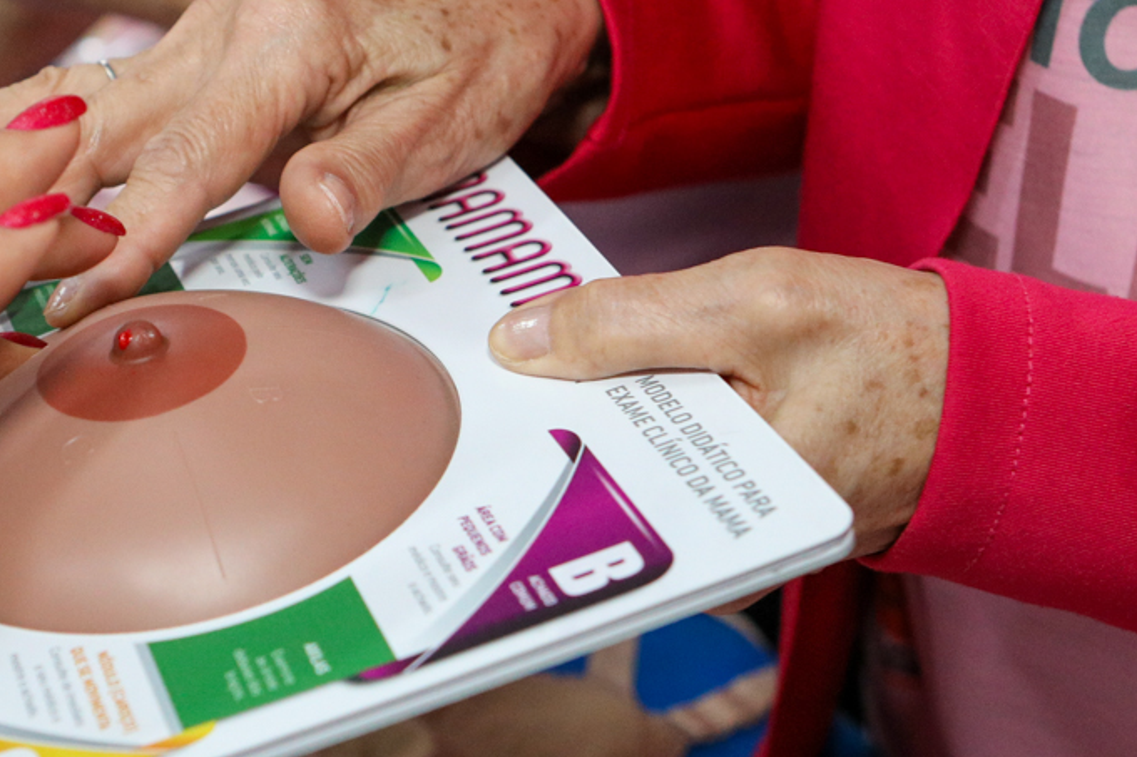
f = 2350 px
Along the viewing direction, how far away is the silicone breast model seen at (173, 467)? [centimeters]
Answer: roughly 59.4 cm
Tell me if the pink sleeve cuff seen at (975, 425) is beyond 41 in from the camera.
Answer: no
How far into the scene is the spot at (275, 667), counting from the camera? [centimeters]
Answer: roughly 53.8 cm
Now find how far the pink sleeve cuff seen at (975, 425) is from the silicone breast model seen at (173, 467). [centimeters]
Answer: roughly 21.1 cm
